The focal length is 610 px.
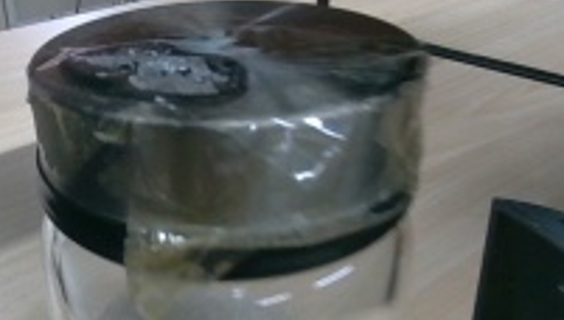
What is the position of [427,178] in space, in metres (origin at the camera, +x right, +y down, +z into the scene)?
(0.079, 0.011, 0.355)

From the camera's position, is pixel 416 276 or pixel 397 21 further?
pixel 397 21

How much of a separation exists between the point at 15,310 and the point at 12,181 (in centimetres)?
11.6

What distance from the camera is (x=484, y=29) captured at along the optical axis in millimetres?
634

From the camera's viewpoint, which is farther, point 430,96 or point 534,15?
point 534,15

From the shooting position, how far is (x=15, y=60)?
523 mm

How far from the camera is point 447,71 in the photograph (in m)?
0.52

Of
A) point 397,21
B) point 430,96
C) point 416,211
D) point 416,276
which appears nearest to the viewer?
point 416,276

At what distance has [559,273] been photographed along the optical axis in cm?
8.8

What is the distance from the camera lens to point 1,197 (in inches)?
12.29

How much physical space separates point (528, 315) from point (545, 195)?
268 mm

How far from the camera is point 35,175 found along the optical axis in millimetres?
338

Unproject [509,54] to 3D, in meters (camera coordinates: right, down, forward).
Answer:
(0.191, -0.089, 0.562)

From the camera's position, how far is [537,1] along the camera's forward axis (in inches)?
29.56

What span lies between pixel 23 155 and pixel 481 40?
0.43m

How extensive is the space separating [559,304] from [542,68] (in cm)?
48.5

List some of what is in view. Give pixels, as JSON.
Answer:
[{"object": "jar", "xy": [225, 270]}]

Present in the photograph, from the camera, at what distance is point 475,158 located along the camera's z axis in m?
0.38
